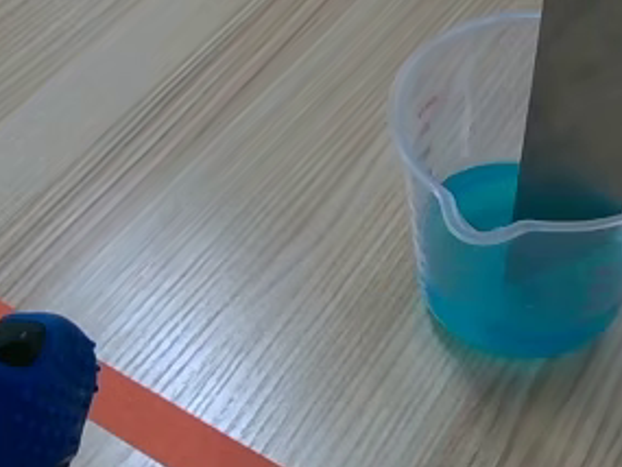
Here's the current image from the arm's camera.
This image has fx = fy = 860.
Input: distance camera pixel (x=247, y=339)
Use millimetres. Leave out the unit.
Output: 311
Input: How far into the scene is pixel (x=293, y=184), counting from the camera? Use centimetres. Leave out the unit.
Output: 35.8
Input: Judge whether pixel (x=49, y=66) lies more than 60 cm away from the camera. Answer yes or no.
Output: No.
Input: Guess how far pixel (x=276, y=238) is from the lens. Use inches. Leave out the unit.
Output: 13.4
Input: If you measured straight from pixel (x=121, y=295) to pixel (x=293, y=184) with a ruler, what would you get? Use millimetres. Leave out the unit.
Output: 83
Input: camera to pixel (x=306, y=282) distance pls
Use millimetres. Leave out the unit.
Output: 325
